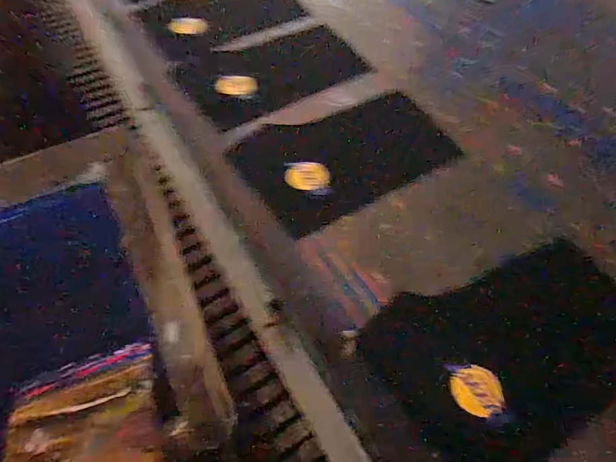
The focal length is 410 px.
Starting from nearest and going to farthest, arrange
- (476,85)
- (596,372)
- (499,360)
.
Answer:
(596,372) < (499,360) < (476,85)

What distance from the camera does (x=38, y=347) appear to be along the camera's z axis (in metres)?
0.395

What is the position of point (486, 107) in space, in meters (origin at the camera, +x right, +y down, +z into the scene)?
(0.316, -0.219, 0.721)

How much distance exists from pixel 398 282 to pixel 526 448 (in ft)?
0.772

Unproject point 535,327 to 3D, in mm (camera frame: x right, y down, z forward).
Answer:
(259, 110, 463)

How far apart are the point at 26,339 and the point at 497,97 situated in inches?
30.71

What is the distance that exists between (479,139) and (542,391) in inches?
15.19

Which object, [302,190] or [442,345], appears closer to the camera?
[442,345]

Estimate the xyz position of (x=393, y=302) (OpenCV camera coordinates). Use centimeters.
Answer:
(11.9, 9.9, 56.5)

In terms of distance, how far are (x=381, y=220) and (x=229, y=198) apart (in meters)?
0.252

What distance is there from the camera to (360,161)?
2.247 feet

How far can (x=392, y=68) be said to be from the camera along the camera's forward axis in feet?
2.752

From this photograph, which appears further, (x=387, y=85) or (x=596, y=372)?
(x=387, y=85)

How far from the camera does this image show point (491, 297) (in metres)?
0.502

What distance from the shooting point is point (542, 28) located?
83.0 centimetres

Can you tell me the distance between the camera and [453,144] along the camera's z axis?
66.6cm

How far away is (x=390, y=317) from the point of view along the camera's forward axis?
22.20 inches

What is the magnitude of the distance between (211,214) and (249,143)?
0.515ft

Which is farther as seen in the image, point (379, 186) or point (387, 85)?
point (387, 85)

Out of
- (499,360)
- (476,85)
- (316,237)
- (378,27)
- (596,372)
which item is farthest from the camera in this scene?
(378,27)

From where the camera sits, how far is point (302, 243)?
63.3 centimetres

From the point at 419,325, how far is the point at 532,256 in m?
0.165

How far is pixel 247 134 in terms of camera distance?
74.0 cm
